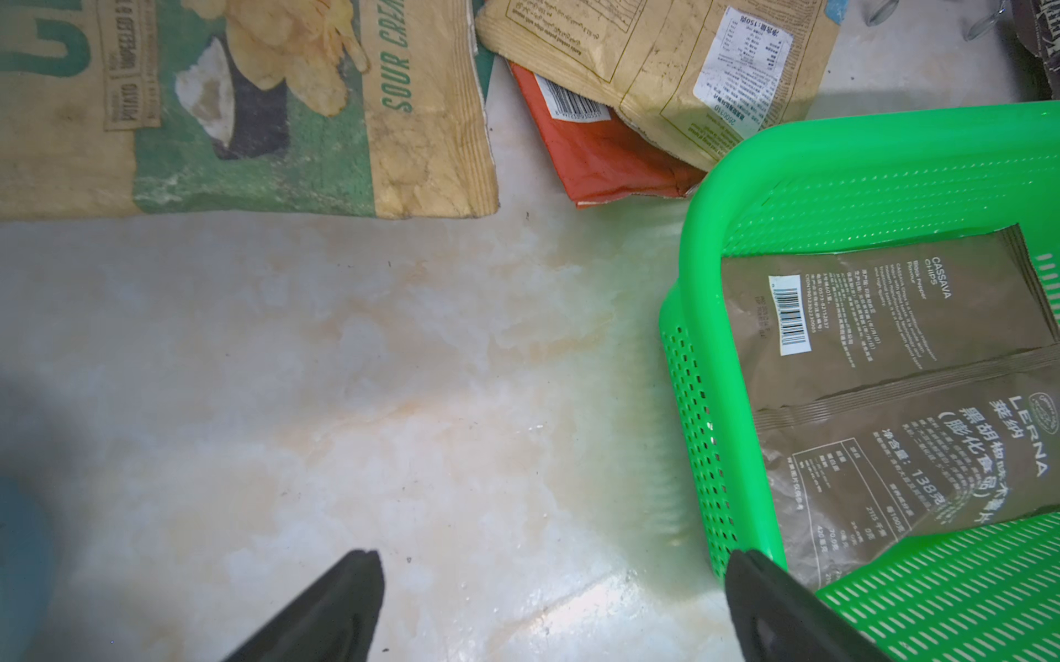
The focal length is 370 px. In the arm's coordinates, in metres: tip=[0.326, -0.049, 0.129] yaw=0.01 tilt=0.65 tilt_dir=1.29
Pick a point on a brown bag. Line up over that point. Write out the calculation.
Brown bag: pixel (841, 320)
Where the gripper would land: (497, 477)
Error right in the image ≈ 0.228 m
Error up in the image ≈ 0.091 m
Image right, in the arm's axes = (cos(yaw), sin(yaw)) = (cos(0.01), sin(0.01)) = (1.000, 0.010)
Image up, in the arm's axes = (-sin(yaw), cos(yaw)) = (-0.010, 1.000)
Move = error right * image right + error up * image up = 0.228 * (1.000, 0.010) + 0.091 * (-0.010, 1.000) = (0.227, 0.093) m
New position = tip + move = (0.326, -0.049) + (0.227, 0.093) = (0.553, 0.044) m
Length of the move = sqrt(0.227^2 + 0.093^2) = 0.245 m
Lined up already (within 0.02 m)? 0.245 >= 0.02, so no
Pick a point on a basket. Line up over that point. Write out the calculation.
Basket: pixel (878, 180)
Where the gripper would land: (497, 477)
Error right in the image ≈ 0.177 m
Error up in the image ≈ 0.140 m
Image right, in the arm's axes = (cos(yaw), sin(yaw)) = (cos(0.01), sin(0.01)) = (1.000, 0.010)
Image up, in the arm's axes = (-sin(yaw), cos(yaw)) = (-0.010, 1.000)
Move = error right * image right + error up * image up = 0.177 * (1.000, 0.010) + 0.140 * (-0.010, 1.000) = (0.176, 0.142) m
New position = tip + move = (0.326, -0.049) + (0.176, 0.142) = (0.502, 0.093) m
Length of the move = sqrt(0.176^2 + 0.142^2) = 0.226 m
Lined up already (within 0.02 m)? 0.226 >= 0.02, so no
